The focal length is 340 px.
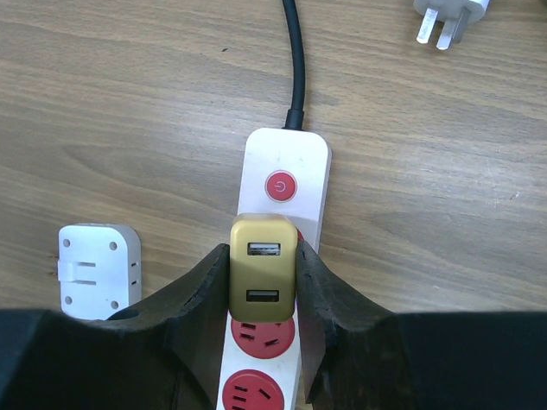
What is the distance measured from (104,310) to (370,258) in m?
0.18

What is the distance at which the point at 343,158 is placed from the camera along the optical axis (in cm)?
20.6

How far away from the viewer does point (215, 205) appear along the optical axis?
0.734 feet

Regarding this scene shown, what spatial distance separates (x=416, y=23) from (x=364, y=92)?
0.155ft

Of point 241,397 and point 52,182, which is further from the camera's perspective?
point 52,182

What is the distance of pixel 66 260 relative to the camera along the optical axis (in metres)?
0.23

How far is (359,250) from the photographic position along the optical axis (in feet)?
0.68

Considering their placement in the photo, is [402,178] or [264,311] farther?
[402,178]

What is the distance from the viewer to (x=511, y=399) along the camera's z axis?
0.094 feet

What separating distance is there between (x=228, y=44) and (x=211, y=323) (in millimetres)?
181

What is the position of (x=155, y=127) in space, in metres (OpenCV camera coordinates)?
(-0.079, -0.052, 0.229)

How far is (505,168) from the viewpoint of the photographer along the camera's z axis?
0.618 ft

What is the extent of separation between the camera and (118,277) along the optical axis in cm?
22.4

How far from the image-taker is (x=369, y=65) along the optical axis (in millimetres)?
199

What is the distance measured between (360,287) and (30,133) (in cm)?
25.7

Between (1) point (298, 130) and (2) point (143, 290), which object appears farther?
(2) point (143, 290)

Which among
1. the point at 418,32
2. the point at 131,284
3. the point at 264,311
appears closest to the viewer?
the point at 264,311

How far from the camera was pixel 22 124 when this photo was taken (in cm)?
25.0

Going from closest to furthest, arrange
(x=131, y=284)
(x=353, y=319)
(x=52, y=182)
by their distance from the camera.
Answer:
1. (x=353, y=319)
2. (x=131, y=284)
3. (x=52, y=182)

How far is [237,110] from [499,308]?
0.644 feet

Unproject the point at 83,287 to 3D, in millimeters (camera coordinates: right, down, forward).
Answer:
(-129, 55, 229)

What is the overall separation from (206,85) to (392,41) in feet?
0.38

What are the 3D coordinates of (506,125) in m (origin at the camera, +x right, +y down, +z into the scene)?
(0.129, -0.044, 0.187)
